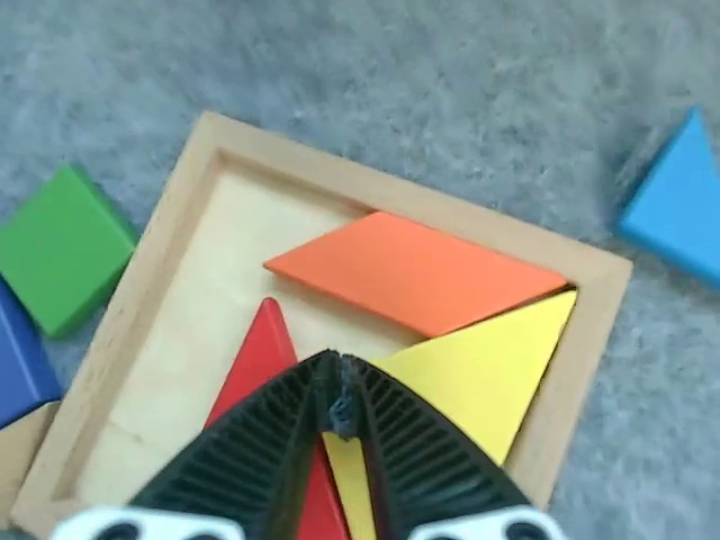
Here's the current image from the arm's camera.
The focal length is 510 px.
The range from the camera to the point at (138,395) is 157 mm.
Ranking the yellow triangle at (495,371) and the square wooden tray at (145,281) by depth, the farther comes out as the square wooden tray.
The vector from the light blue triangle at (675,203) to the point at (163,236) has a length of 145 mm.
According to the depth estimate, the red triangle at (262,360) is 144 mm from the camera.
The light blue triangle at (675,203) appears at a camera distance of 133 mm.
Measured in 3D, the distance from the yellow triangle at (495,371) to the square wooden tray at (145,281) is 108 mm.
